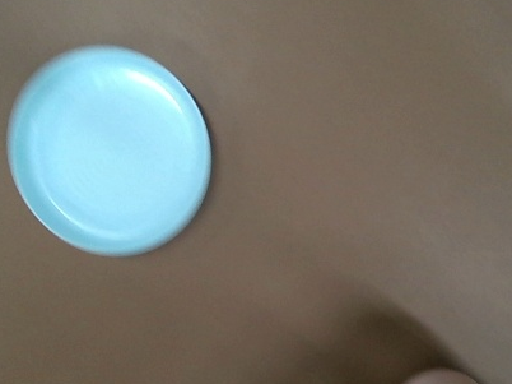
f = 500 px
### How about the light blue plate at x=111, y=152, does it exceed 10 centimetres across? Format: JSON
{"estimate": true}

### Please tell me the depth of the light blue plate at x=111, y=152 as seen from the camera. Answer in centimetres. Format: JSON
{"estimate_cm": 46.4}

